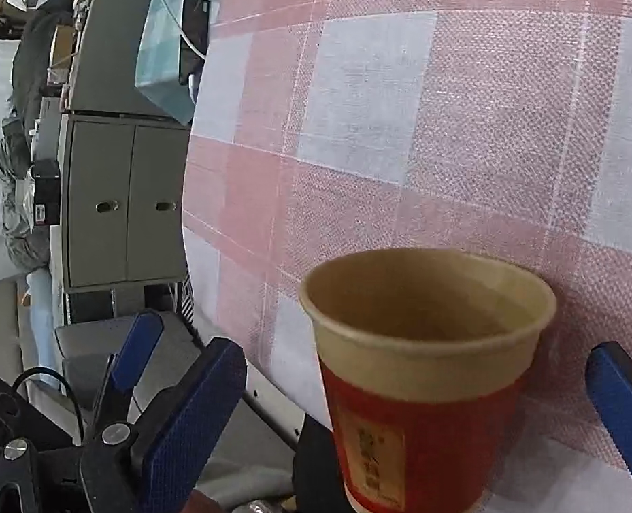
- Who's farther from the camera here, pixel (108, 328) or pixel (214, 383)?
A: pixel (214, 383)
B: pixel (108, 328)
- B
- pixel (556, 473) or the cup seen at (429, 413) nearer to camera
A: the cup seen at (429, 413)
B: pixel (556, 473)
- A
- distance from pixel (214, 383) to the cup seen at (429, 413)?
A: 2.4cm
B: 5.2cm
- B
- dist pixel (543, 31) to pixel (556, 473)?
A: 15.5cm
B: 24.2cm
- A
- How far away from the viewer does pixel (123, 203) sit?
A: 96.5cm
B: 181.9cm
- A
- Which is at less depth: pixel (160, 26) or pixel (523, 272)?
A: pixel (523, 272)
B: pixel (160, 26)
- A
